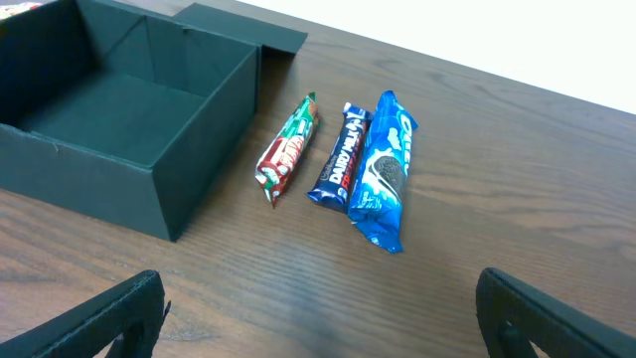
**If the green-and-red packet located at (279, 158) and the Oreo packet located at (383, 172) were accidentally swapped, on which side of the Oreo packet located at (383, 172) would the green-and-red packet located at (279, 158) then be, left or right?**
right

**Which direction, right or left as seen by the camera, moves the Oreo packet located at (383, 172) horizontally farther from the green-and-red packet located at (279, 158)?**
right

